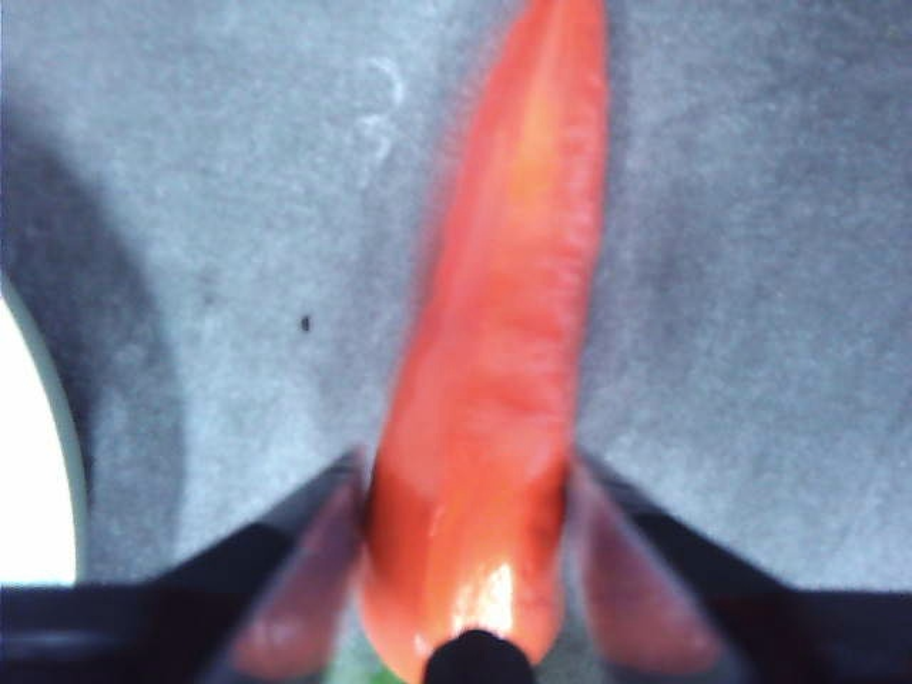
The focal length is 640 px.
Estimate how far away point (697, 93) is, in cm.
13.7
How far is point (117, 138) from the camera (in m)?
0.152
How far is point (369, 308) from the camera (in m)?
0.149
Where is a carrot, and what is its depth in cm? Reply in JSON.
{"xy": [499, 358], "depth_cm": 11.6}
